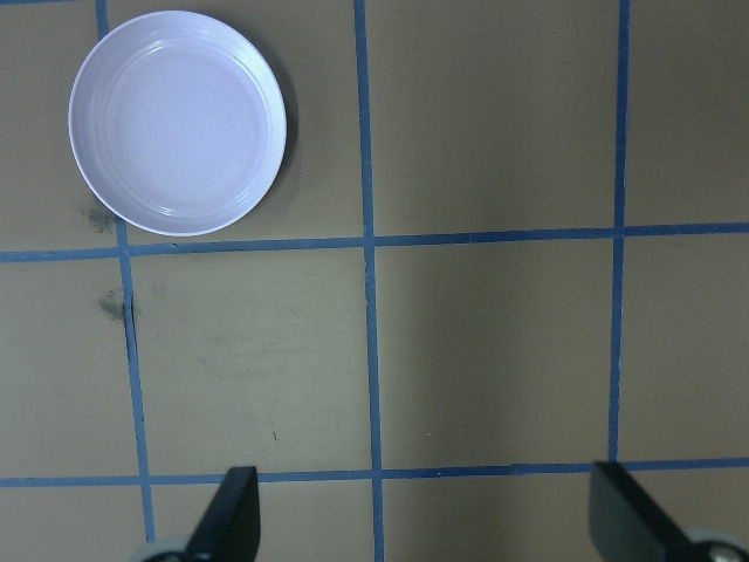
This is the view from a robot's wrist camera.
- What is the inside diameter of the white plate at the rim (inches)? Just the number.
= 7.4
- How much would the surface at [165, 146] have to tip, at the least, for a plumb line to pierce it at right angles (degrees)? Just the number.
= 1
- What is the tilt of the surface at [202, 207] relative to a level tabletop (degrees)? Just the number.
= 21
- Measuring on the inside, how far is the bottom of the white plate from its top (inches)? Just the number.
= 0.8
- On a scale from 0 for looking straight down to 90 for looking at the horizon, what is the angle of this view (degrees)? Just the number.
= 8
